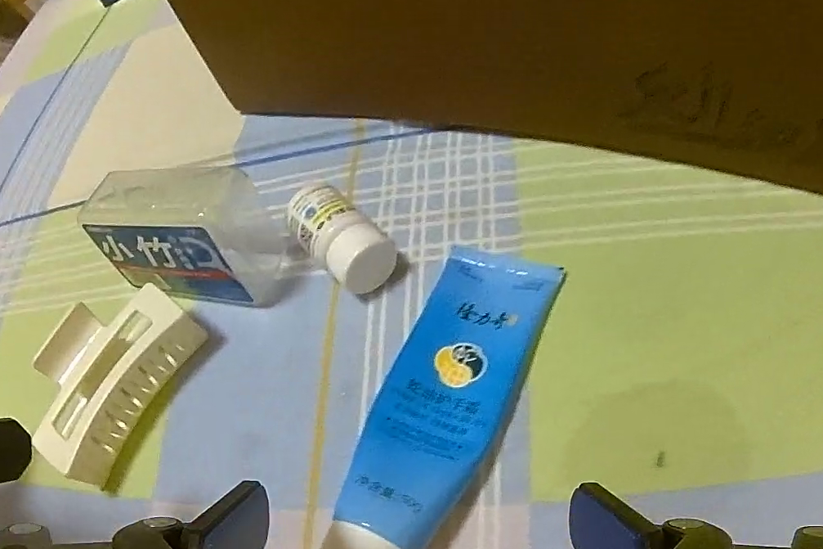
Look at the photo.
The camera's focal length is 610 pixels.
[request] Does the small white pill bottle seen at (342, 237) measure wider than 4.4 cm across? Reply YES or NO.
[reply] NO.
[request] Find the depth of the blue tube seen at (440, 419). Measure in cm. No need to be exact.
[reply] 20 cm or so.
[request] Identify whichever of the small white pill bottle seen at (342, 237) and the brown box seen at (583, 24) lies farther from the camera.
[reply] That's the small white pill bottle.
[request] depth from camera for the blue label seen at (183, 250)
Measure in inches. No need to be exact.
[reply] Close to 9 in.
